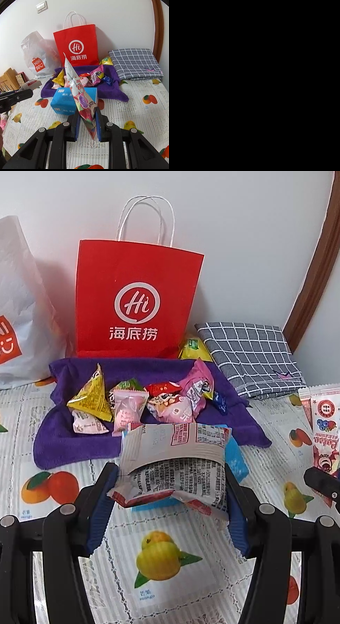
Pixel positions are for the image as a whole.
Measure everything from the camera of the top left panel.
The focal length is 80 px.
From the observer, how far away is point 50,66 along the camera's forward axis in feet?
1.512

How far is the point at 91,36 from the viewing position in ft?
1.162

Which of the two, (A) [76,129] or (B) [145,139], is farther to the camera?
(A) [76,129]

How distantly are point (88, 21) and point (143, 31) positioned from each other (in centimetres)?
37.3

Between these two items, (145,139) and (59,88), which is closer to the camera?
(145,139)

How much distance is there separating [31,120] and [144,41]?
0.814 metres

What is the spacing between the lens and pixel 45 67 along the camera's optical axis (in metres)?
0.456

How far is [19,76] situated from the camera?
2.213 feet

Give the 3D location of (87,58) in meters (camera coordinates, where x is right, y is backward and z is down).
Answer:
(0.017, -0.438, -0.145)

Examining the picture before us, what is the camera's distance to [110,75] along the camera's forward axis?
0.391 m

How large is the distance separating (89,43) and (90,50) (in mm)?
35

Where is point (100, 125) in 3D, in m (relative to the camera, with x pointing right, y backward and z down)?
(0.015, -0.070, 0.040)

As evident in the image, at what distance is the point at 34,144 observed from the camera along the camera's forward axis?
0.043 m

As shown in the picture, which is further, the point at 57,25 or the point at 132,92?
the point at 57,25

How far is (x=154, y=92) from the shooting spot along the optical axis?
10.59 inches

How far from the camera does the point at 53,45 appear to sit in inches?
19.60

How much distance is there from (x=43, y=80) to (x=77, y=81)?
0.474 m
